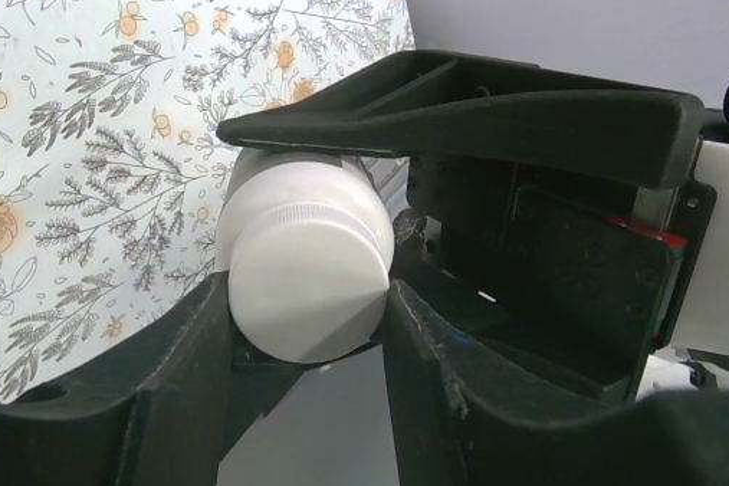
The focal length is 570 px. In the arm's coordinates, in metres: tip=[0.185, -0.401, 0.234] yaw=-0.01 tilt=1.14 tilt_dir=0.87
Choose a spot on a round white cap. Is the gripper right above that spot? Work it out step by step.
Round white cap: pixel (306, 271)
Spot straight below the gripper: (308, 290)
Offset right in the image ≈ -0.011 m
Offset up in the image ≈ 0.008 m
Image right, in the arm's axes = (cos(yaw), sin(yaw)) = (cos(-0.01), sin(-0.01)) = (1.000, -0.010)
Image up, in the arm's axes = (-sin(yaw), cos(yaw)) = (0.010, 1.000)
Move = offset right × image right + offset up × image up = -0.011 × (1.000, -0.010) + 0.008 × (0.010, 1.000) = (-0.011, 0.008) m
New position = tip + move = (0.185, -0.401) + (-0.011, 0.008) = (0.174, -0.393) m
Distance to move = √((-0.011)² + 0.008²) = 0.014 m
Lined up (within 0.02 m)? 0.014 < 0.02, so yes
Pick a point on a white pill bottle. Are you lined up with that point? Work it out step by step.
White pill bottle: pixel (304, 227)
Spot straight below the gripper: (308, 290)
Offset right in the image ≈ -0.014 m
Offset up in the image ≈ 0.019 m
Image right, in the arm's axes = (cos(yaw), sin(yaw)) = (cos(-0.01), sin(-0.01)) = (1.000, -0.010)
Image up, in the arm's axes = (-sin(yaw), cos(yaw)) = (0.010, 1.000)
Move = offset right × image right + offset up × image up = -0.014 × (1.000, -0.010) + 0.019 × (0.010, 1.000) = (-0.014, 0.019) m
New position = tip + move = (0.185, -0.401) + (-0.014, 0.019) = (0.171, -0.382) m
Distance to move = √((-0.014)² + 0.019²) = 0.024 m
Lined up (within 0.02 m)? 0.024 ≥ 0.02, so no
